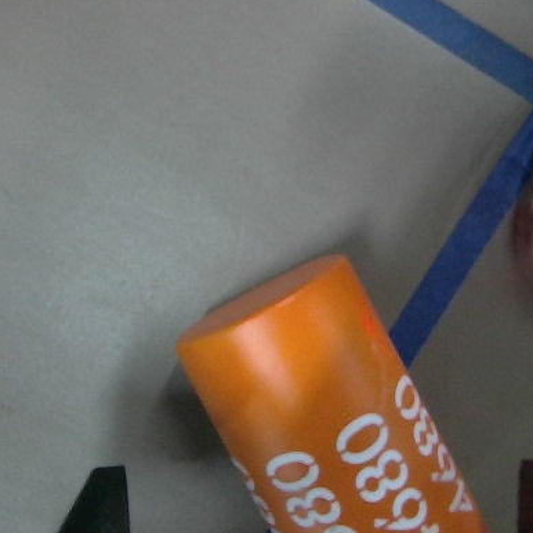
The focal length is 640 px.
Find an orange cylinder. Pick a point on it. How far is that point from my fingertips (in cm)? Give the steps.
Where the fingertips would meet: at (317, 479), depth ≈ 16.0 cm
Orange cylinder: at (296, 370), depth ≈ 13.2 cm
Forward = object depth - fingertip depth = 13.2 - 16.0 = -2.8 cm
Right of the fingertips ≈ -0.7 cm
Down from the fingertips ≈ -3.2 cm
Total distance = √(forward² + right² + down²) = √((-2.8)² + (-0.7)² + (-3.2)²) = 4.3 cm
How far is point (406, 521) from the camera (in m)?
0.13
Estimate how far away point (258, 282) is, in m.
0.17
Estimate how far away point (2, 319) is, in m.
0.17
